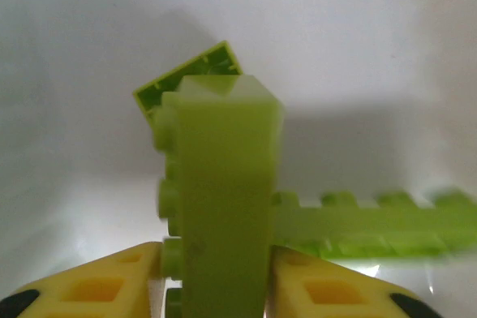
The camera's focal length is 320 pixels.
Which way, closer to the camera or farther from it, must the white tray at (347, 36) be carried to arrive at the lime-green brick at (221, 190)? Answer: Closer.
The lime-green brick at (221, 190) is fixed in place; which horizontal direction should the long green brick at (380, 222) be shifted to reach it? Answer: Left.
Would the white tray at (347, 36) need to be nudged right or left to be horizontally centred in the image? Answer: Left.
